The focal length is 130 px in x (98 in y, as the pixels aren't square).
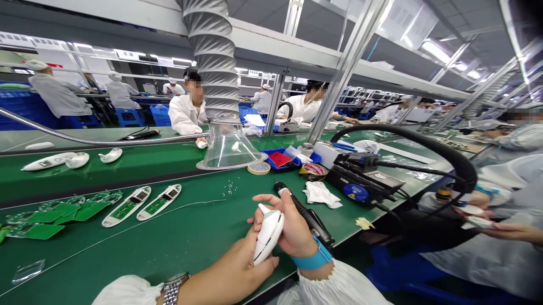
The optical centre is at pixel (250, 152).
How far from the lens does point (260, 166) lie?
503 millimetres

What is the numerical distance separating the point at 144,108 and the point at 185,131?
5113mm

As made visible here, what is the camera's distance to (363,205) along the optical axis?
386 mm

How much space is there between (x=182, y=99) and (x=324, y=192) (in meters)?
1.110

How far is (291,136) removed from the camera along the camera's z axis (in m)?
1.038

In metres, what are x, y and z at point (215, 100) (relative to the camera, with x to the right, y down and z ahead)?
(-0.071, -0.140, 0.270)

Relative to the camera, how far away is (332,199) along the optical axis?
377 mm

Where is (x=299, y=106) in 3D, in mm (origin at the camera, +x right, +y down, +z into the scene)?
(501, -624, 1355)

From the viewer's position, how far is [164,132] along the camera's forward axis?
0.896m

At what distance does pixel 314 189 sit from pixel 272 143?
2.340ft

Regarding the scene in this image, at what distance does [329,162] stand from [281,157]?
8.55 inches

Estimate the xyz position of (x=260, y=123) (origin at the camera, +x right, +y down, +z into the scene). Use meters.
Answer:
(0.072, -0.295, 0.990)

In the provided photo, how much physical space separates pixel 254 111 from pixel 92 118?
131.22 inches

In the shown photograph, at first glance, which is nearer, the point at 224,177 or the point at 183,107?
the point at 224,177

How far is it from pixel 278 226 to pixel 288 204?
0.044m

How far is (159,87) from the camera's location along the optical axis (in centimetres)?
336.0

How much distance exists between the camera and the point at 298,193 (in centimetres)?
39.4

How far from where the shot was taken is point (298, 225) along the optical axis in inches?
7.59

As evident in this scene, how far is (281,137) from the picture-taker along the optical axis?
39.27 inches
